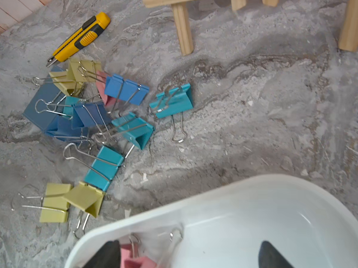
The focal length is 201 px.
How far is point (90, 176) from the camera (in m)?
0.27
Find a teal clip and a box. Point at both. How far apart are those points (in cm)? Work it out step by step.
Teal clip: at (173, 101), depth ≈ 25.2 cm
Box: at (255, 224), depth ≈ 19.4 cm
Gap in the image plane ≈ 14.7 cm
Depth gap = 25.2 − 19.4 = 5.8 cm
Total distance = √(gap in the image plane² + depth gap²) = √(14.7² + 5.8²) = 15.8 cm
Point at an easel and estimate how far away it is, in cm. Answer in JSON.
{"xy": [183, 22], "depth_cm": 24.6}
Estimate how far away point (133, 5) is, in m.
0.37
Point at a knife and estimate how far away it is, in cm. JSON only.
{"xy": [81, 38], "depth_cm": 38.1}
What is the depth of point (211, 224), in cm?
21.0
